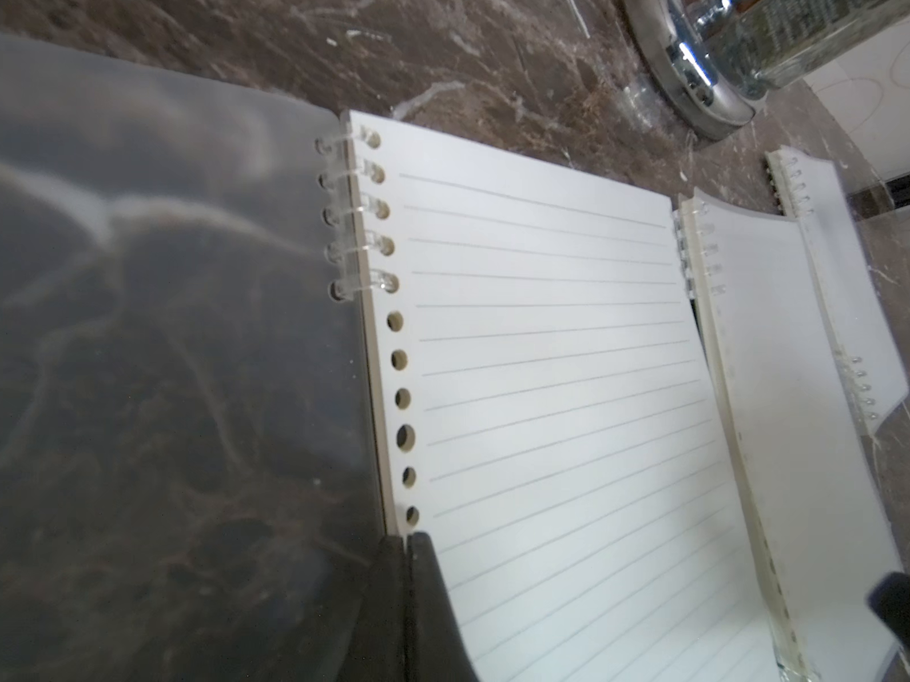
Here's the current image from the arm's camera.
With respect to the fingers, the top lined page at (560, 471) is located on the right.
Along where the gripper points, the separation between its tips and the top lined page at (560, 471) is 3.3 cm.
